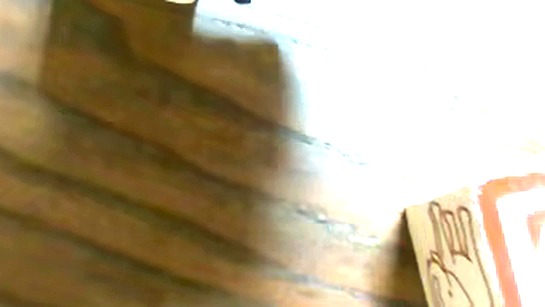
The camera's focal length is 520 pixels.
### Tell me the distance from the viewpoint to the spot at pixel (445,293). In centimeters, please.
10 centimetres.

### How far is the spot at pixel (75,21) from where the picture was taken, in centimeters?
11 centimetres.

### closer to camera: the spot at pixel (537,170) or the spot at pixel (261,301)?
The spot at pixel (537,170).

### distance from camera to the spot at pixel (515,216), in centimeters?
8 centimetres.

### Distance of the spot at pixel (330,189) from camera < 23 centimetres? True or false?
True.

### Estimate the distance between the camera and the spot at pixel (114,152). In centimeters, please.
11 centimetres.

